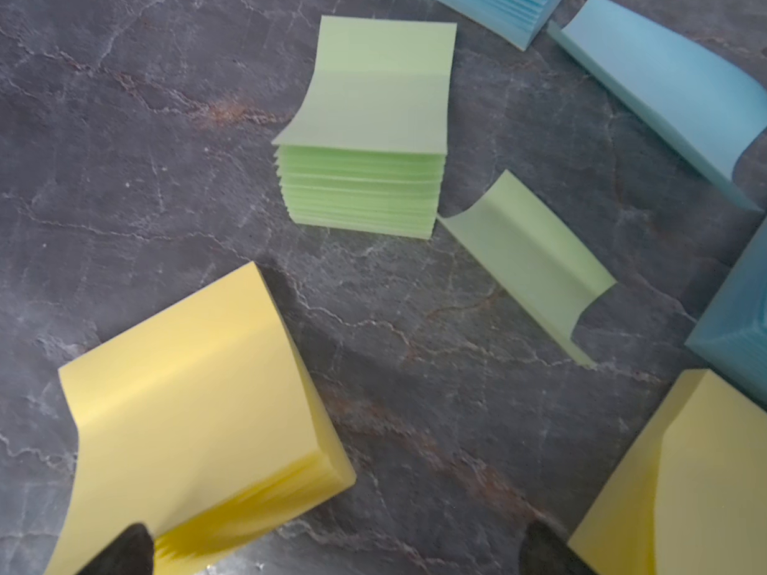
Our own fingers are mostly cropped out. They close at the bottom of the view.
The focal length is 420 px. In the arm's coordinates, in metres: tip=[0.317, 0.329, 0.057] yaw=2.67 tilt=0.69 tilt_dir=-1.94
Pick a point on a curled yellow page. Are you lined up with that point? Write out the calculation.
Curled yellow page: pixel (210, 377)
Spot straight below the gripper: (345, 510)
Offset right in the image ~ -0.043 m
Offset up in the image ~ 0.040 m
Image right, in the arm's axes = (cos(yaw), sin(yaw)) = (cos(2.67), sin(2.67)) = (-0.891, 0.454)
Image up, in the arm's axes = (-sin(yaw), cos(yaw)) = (-0.454, -0.891)
Move = offset right * image right + offset up * image up = -0.043 * (-0.891, 0.454) + 0.040 * (-0.454, -0.891) = (0.020, -0.055) m
Target = tip + move = (0.317, 0.329) + (0.020, -0.055) = (0.337, 0.274) m
Length of the move = sqrt(0.020**2 + (-0.055)**2) = 0.059 m
Lined up (within 0.02 m)? 0.059 >= 0.02, so no
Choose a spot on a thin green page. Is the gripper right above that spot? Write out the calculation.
Thin green page: pixel (512, 234)
Spot straight below the gripper: (345, 510)
Offset right in the image ~ 0.060 m
Offset up in the image ~ 0.087 m
Image right, in the arm's axes = (cos(yaw), sin(yaw)) = (cos(2.67), sin(2.67)) = (-0.891, 0.454)
Image up, in the arm's axes = (-sin(yaw), cos(yaw)) = (-0.454, -0.891)
Move = offset right * image right + offset up * image up = 0.060 * (-0.891, 0.454) + 0.087 * (-0.454, -0.891) = (-0.093, -0.050) m
Target = tip + move = (0.317, 0.329) + (-0.093, -0.050) = (0.224, 0.279) m
Length of the move = sqrt((-0.093)**2 + (-0.050)**2) = 0.106 m
Lined up (within 0.02 m)? 0.106 >= 0.02, so no
